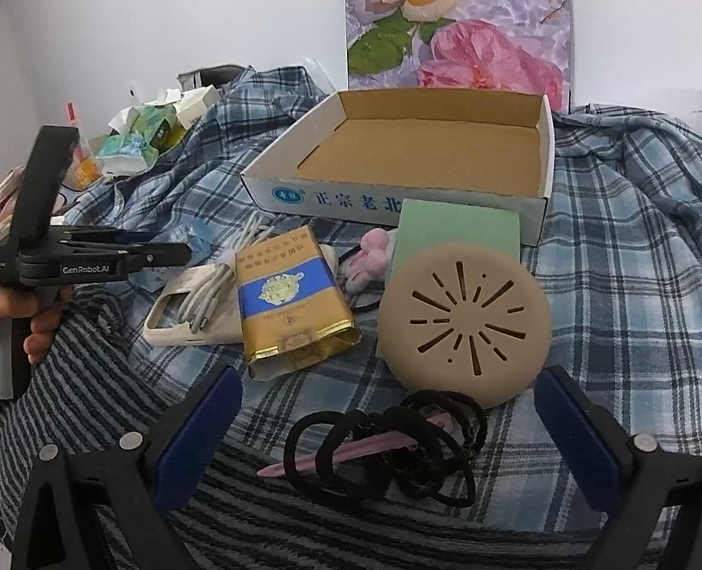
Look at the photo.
Need depth of the floral board @ 455,3 from the camera. (Unit: cm) A rough figure will do. Just the number.
29

Tell me the distance from the viewpoint to the open cardboard box @ 415,160. (Unit: cm) A rough figure will do. Just the number.
30

how far apart pixel 304,188 and the open cardboard box @ 415,160
(Unit: cm) A rough figure will do. Just the number.
11

For pixel 304,188 and the striped cloth @ 329,555, which is farther from the camera?
pixel 304,188

What depth would a depth sensor at the camera report for pixel 513,80? (Unit: cm) A rough figure will do. Just the number.
31

Could you check which is nearer to the camera, pixel 209,156 or pixel 131,416?
pixel 131,416

How far is pixel 632,278 from me, looking through this camera? (Unit: cm) A rough figure will do. Just the number.
16

Can you tell how far pixel 348,384 is from the camera? (Unit: cm) A rough figure will do. Just the number.
17

